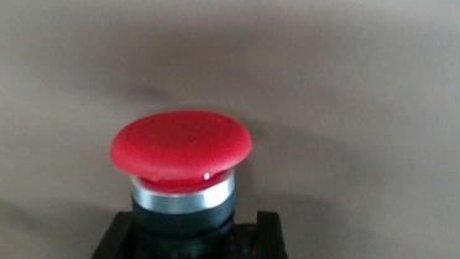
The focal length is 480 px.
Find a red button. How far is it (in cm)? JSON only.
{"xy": [179, 151], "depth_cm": 12.6}
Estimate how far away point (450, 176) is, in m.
0.162
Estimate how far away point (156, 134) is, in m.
0.135
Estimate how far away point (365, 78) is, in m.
0.158
